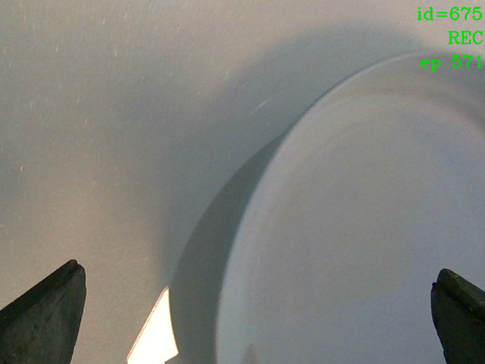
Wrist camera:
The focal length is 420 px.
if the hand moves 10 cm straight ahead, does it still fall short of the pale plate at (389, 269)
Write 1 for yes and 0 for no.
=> 0
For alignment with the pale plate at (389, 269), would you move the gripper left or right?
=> Measured against the claw, the pale plate at (389, 269) lies right.
